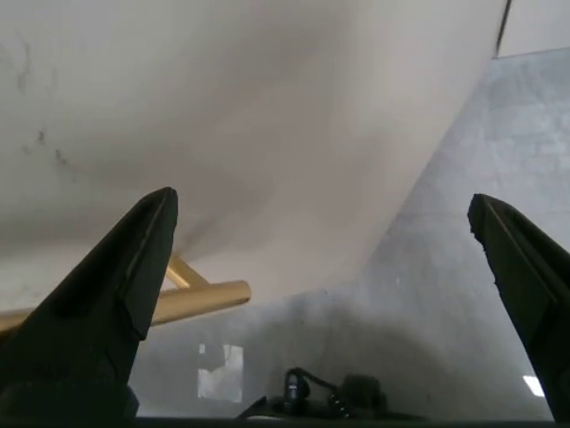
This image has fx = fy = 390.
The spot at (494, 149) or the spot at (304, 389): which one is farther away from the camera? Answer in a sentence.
Between the spot at (304, 389) and the spot at (494, 149), the one that lies farther from the camera is the spot at (494, 149).
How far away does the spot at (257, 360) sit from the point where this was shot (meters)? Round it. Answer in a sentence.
The spot at (257, 360) appears at a camera distance of 0.79 m.
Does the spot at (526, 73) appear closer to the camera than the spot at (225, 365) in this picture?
yep
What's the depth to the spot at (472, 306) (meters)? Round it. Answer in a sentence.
Along the camera's viewing axis, the spot at (472, 306) is 0.65 m out.
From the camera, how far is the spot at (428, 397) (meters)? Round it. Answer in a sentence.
The estimated depth of the spot at (428, 397) from the camera is 0.67 m.
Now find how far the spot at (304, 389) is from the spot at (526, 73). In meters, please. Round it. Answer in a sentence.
The real-world distance between the spot at (526, 73) and the spot at (304, 389) is approximately 0.63 m.
